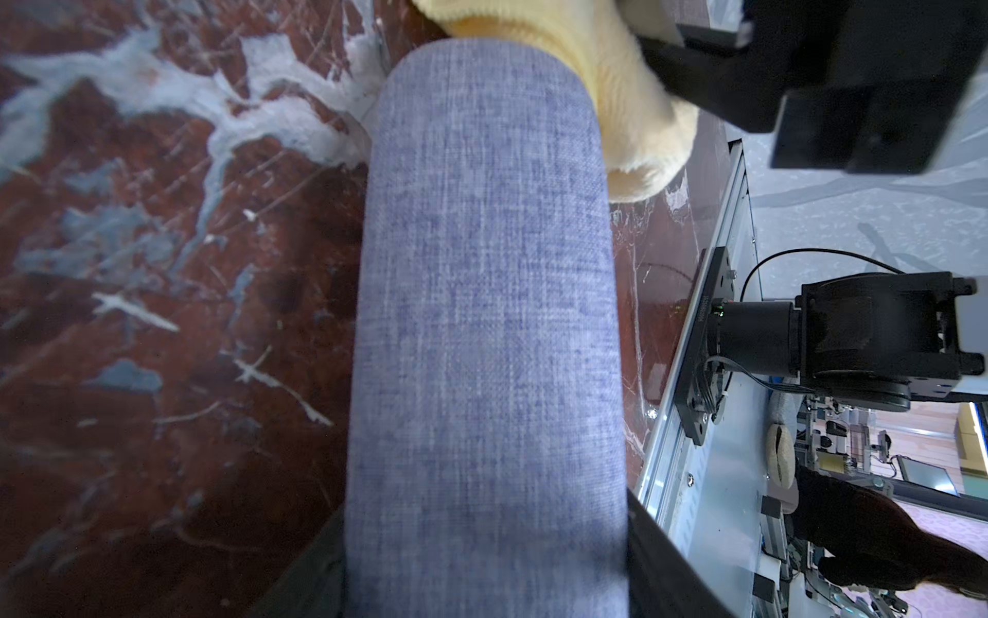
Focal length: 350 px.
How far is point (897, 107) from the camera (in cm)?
7.6
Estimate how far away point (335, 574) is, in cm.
6.9
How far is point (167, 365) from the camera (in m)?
0.070
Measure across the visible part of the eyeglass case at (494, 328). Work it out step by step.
Physical span ≈ 5.9 cm
Endpoints: (354, 328), (616, 328)
Span in pixels = 616 - 354 = 262 px
